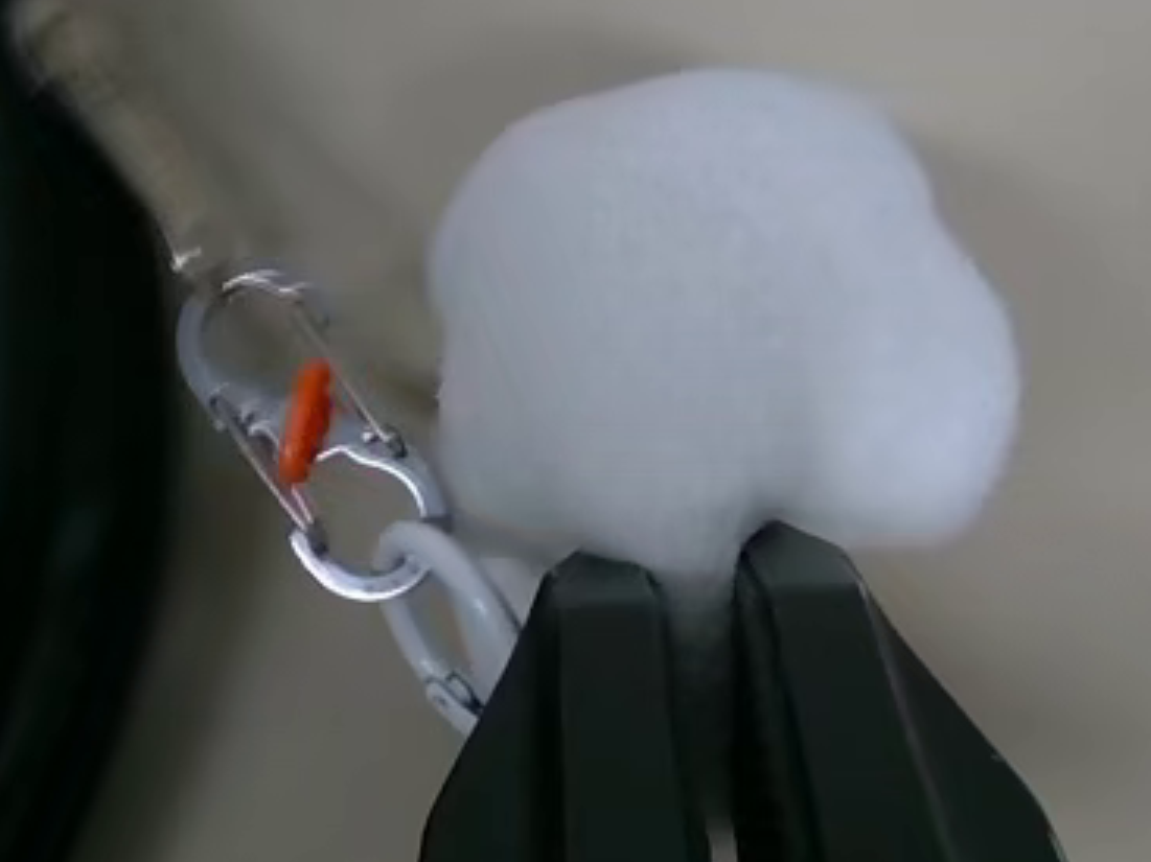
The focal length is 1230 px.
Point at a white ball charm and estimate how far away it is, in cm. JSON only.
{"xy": [713, 321], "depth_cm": 8.8}
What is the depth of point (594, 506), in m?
0.086
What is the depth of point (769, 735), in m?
0.070
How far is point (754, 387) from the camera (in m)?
0.087
